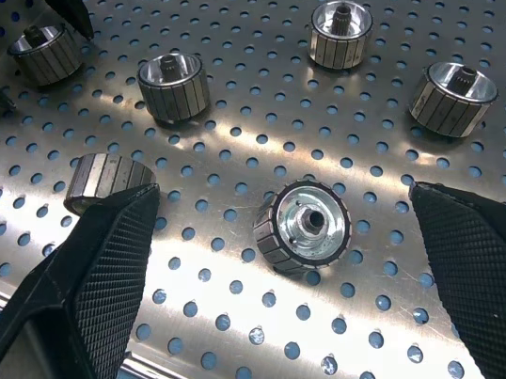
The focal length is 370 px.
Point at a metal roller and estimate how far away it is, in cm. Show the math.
Position in the image: (455, 94)
Endpoints: (436, 132), (469, 67)
Size in the image = sqrt((469 - 436)**2 + (132 - 67)**2) = 73 px
Physical size ~ 3.8 cm
Depth = focal length * physical size / size in the image = 370 * 3.8 / 73 = 19.3 cm
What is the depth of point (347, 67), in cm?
23.2
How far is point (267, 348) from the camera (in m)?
0.158
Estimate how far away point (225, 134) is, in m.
0.216
